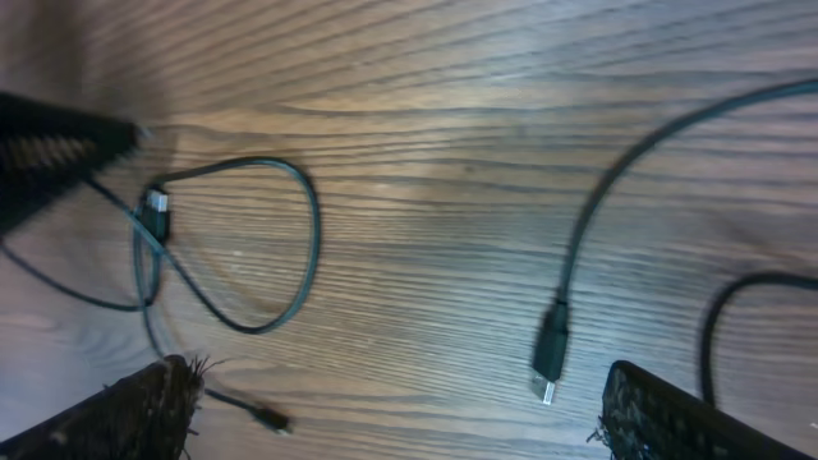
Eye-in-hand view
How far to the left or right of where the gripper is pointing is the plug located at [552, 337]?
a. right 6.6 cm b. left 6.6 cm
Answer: a
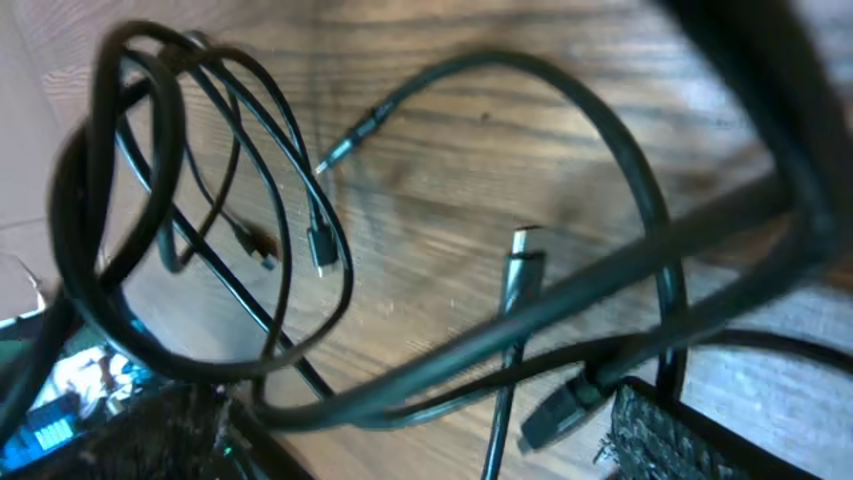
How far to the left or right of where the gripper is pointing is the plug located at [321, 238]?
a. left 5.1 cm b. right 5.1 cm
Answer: a
